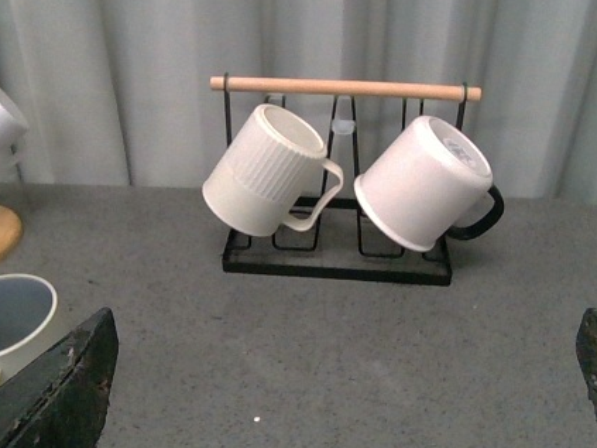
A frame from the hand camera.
### Range to the cup at pixel (x=253, y=190)? Answer in cm.
48.9 cm.

### How far to the left or right of where the gripper is pointing is the cup at pixel (x=253, y=190)? Answer in cm.
Left by 4.1 cm.

